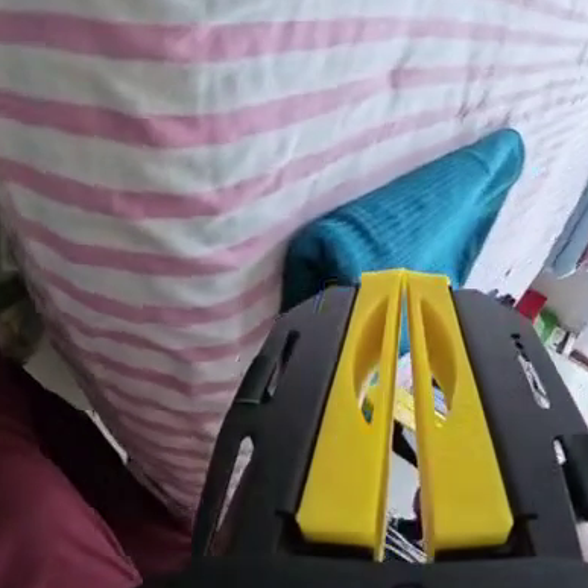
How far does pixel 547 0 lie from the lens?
0.272 m

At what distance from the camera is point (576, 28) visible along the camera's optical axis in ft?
1.174

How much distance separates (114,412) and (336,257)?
212 mm

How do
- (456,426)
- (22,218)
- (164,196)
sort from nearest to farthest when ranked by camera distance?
(456,426) < (164,196) < (22,218)

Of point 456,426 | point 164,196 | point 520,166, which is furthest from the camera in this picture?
point 520,166

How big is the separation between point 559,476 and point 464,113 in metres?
0.296

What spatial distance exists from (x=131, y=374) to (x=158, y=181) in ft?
0.450

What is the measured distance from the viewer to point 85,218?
0.168m

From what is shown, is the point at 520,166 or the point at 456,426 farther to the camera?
the point at 520,166

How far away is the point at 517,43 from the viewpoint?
0.280 metres

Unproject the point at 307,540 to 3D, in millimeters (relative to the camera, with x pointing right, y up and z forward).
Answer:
(1, -40, 65)

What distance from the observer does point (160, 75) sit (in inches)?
5.01

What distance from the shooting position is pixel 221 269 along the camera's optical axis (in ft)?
0.630

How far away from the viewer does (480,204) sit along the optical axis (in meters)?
0.346

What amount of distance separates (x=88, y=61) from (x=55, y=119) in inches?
1.13

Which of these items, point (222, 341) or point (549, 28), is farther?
point (549, 28)

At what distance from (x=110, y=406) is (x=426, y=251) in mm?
252

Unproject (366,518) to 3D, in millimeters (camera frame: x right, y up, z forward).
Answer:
(10, -37, 64)

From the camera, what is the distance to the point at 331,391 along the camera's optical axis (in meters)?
0.087

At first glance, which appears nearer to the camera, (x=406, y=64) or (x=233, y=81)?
(x=233, y=81)

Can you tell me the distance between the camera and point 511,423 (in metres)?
0.071

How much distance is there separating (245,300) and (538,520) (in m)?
0.176

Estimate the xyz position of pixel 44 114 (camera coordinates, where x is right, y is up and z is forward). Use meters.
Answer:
(-0.095, 0.063, 0.139)
